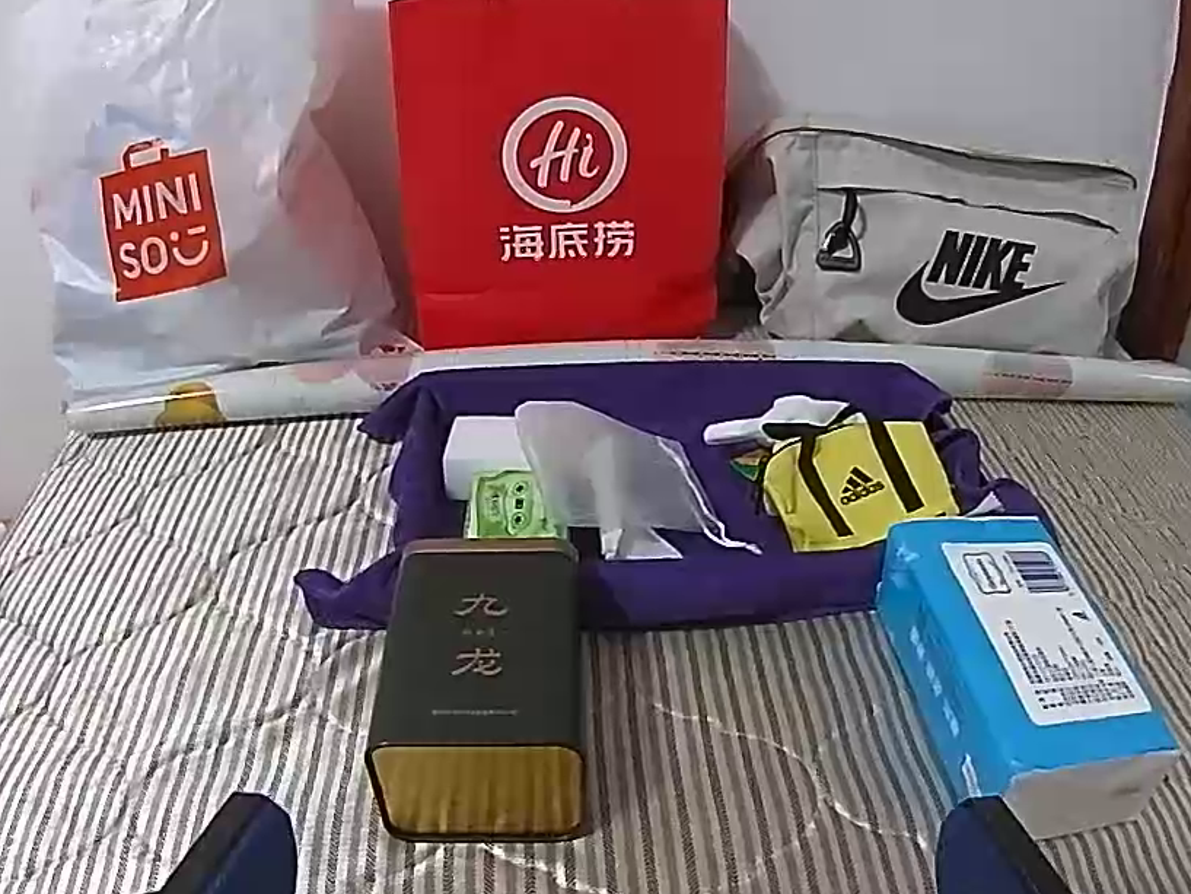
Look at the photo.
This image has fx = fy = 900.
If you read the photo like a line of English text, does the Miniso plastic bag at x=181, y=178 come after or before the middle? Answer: before
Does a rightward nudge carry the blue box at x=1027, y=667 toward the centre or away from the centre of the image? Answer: away from the centre
